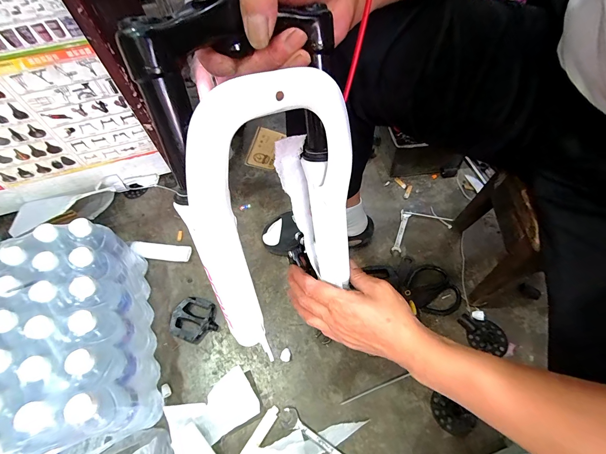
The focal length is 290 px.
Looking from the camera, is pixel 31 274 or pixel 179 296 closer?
pixel 31 274

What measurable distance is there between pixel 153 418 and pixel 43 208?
0.668 metres

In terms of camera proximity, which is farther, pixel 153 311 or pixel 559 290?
pixel 153 311

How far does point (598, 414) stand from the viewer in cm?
21.4

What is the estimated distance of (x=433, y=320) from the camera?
1.992ft

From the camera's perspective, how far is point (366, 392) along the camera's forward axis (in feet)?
1.783

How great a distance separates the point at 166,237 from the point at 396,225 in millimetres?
612

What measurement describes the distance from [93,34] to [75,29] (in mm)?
76

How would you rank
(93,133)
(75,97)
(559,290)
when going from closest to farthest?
(559,290) → (75,97) → (93,133)

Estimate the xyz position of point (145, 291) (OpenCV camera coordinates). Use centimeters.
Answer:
(-37.0, 15.2, 67.0)

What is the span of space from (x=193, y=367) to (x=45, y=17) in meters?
0.711

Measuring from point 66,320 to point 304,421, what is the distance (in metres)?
0.434

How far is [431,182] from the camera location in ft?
2.695

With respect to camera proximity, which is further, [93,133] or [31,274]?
[93,133]

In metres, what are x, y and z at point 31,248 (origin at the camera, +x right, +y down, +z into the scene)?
(-0.497, 0.040, 0.522)

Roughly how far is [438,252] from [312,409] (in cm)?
45.1

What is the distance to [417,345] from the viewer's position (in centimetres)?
28.9

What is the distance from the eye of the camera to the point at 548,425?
0.225m

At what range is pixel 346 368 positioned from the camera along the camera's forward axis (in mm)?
574

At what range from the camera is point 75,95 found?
24.64 inches

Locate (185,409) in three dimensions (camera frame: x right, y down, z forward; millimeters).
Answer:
(-215, 336, 524)

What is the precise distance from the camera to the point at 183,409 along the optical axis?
52.4 cm

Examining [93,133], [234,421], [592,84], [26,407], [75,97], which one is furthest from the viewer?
[93,133]
